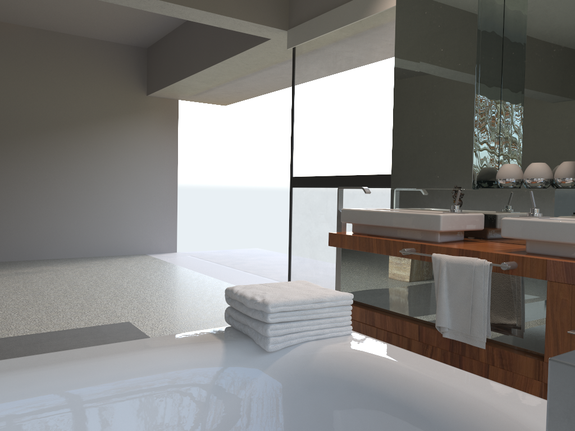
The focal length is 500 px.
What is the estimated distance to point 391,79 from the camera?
5.82m

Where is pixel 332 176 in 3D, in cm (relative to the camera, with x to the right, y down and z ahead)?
(35, -26, 386)

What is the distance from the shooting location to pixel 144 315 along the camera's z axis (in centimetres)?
374

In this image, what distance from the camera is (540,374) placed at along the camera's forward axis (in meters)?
1.94

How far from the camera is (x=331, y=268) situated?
10228 millimetres

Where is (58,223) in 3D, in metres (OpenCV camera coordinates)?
(-3.06, 0.17, 6.65)

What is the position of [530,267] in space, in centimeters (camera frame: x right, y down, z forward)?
(96, 23, 197)

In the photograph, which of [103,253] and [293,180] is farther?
[103,253]

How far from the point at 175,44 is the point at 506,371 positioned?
559cm

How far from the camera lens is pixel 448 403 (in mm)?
1111

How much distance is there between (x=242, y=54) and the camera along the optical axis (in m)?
4.95

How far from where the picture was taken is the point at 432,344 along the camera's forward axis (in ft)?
7.80

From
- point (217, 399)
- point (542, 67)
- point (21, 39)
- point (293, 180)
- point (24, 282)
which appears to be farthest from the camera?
point (21, 39)

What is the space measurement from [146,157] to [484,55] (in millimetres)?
5540

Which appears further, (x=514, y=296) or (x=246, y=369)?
(x=514, y=296)

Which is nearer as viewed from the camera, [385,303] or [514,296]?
[514,296]

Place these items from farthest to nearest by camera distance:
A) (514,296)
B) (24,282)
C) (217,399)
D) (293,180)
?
(24,282) > (293,180) > (514,296) > (217,399)

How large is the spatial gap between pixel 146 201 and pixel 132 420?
6.34 metres

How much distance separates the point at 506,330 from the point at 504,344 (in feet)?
0.20

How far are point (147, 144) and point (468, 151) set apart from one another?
18.1ft

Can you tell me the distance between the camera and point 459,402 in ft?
3.60

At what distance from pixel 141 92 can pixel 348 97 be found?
3.03 metres

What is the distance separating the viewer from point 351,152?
20.2 feet
